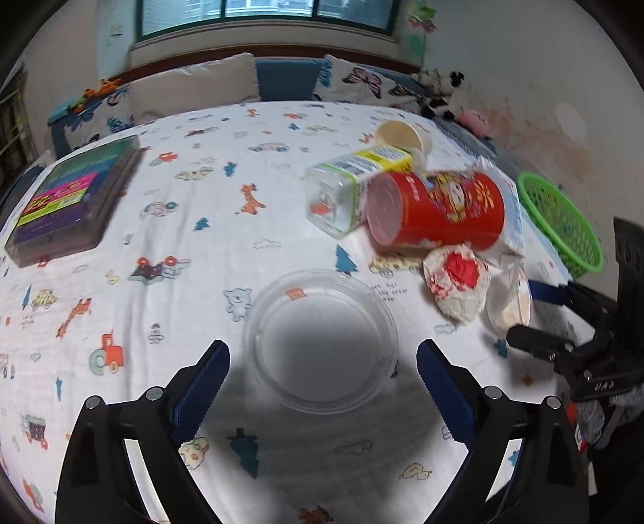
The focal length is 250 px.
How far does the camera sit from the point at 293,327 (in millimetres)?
161

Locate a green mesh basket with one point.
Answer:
(560, 222)

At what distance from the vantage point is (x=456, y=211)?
15.4 centimetres

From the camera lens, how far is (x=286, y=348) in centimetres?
15.2

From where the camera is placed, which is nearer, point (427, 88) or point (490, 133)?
point (490, 133)

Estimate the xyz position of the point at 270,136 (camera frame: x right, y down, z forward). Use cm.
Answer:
(-7.5, -20.4, 32.2)

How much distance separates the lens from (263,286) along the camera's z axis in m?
0.18

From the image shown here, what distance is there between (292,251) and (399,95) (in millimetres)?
1279

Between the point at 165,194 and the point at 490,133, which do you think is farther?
the point at 490,133

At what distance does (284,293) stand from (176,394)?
11.4cm

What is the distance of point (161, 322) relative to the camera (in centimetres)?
14.6

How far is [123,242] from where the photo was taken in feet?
0.60

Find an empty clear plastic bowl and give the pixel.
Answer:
(322,278)

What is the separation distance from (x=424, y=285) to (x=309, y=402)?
13.0cm

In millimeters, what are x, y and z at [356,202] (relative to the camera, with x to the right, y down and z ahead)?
(28, -56, 188)

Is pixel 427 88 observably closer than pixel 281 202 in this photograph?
No

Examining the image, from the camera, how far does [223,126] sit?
34.0cm

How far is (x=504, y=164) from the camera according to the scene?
2.324 feet

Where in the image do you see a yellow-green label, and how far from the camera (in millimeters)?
[354,186], 176 millimeters
